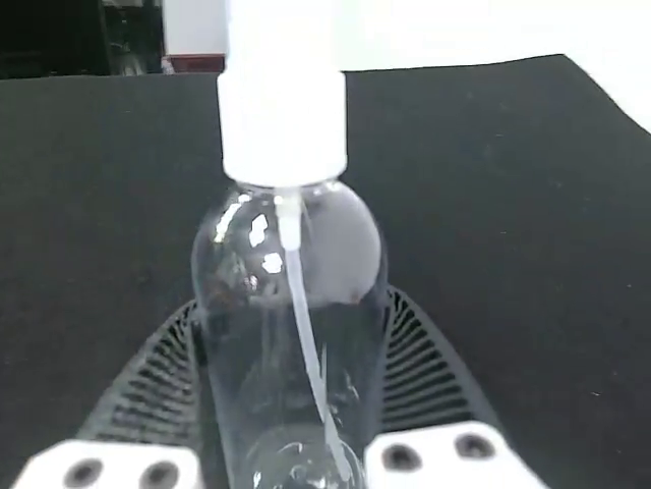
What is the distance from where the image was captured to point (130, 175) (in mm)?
256

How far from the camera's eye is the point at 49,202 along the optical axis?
0.787ft

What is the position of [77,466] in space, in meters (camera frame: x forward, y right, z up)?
(0.074, -0.039, -0.036)

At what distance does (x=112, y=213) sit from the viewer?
23.7 cm

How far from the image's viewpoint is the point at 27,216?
0.232 metres

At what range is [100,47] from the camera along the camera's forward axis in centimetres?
136.9

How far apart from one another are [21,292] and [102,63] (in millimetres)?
1407

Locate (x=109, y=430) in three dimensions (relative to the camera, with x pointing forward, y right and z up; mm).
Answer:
(83, -38, -34)

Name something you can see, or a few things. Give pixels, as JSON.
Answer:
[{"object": "clear bottle", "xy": [287, 297]}]

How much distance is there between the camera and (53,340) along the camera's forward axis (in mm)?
187

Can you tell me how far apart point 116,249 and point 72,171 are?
0.067 m

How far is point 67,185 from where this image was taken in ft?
0.816

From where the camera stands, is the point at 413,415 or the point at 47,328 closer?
the point at 413,415

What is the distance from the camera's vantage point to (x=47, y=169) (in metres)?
0.256

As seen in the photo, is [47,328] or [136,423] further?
[47,328]

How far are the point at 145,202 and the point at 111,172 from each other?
0.109 feet

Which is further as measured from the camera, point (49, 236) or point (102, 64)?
point (102, 64)

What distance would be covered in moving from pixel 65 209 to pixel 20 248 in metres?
0.029
